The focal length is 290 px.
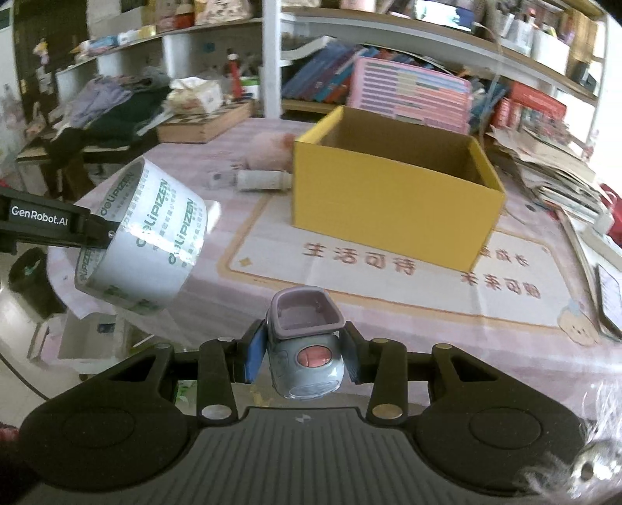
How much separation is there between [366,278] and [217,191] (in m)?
0.277

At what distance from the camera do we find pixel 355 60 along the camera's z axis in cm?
63.1

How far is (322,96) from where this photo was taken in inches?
29.84

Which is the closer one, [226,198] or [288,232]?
[288,232]

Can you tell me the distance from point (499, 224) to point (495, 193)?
0.729 ft

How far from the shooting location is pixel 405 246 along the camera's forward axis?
1.093 ft

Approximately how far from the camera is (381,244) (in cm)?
34.4

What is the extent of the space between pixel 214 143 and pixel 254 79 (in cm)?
33.8

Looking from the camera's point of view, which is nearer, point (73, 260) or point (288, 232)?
point (288, 232)

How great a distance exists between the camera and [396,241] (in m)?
0.333

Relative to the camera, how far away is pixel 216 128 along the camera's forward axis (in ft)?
2.089

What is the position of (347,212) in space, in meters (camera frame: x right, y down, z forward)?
(0.055, -0.054, 0.332)

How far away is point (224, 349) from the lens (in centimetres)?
9.3

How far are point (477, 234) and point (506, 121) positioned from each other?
65.1cm

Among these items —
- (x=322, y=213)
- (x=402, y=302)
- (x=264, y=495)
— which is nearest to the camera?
(x=264, y=495)

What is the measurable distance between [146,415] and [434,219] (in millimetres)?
315

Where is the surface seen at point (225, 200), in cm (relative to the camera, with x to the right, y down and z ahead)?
(-11.4, -8.8, 42.9)

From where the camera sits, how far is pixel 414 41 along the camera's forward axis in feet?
2.203

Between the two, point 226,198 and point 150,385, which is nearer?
point 150,385

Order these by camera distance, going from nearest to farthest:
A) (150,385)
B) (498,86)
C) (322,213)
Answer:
(150,385) → (322,213) → (498,86)

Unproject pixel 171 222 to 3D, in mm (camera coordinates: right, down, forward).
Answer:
(-61, -17, 129)

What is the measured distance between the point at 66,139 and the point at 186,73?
51.5 centimetres

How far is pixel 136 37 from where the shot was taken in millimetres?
707
